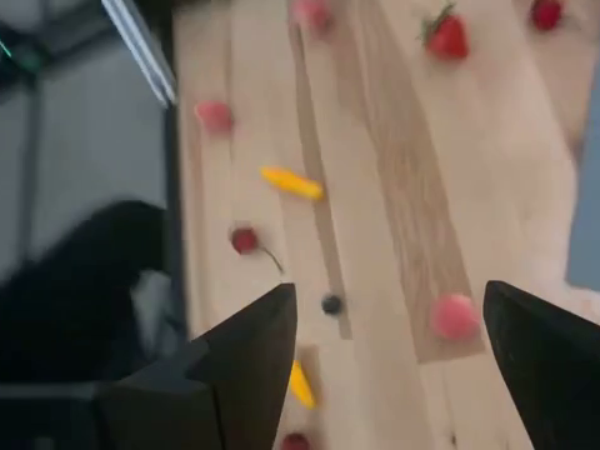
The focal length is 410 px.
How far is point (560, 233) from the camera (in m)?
0.27
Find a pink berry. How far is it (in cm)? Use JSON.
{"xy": [454, 316], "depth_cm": 25.5}
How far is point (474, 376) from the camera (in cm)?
26.5
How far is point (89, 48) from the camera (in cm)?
47.2
